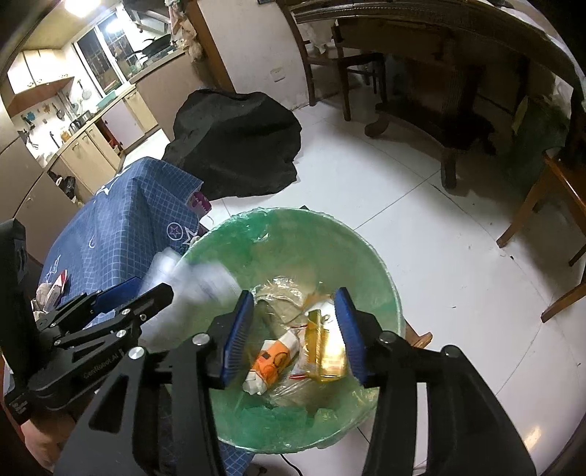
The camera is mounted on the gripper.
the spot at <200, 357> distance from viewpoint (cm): 6.5
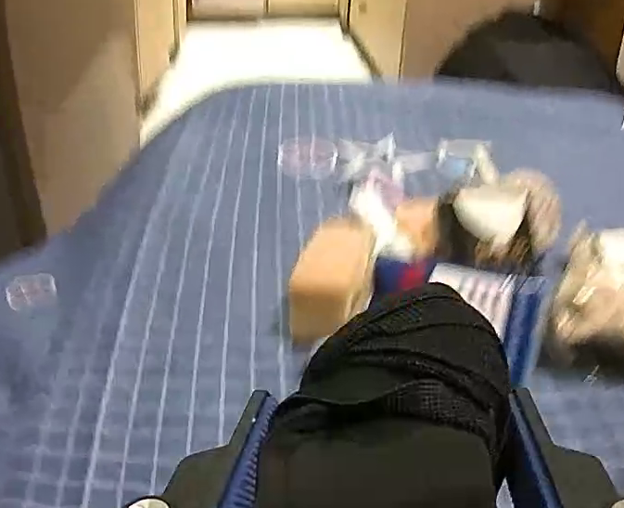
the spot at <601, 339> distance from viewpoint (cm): 22.1
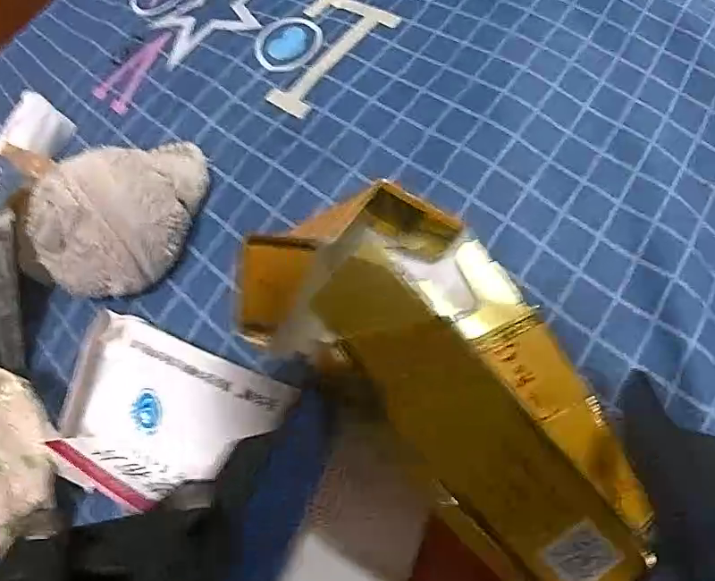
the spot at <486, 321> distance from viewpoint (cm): 8.9
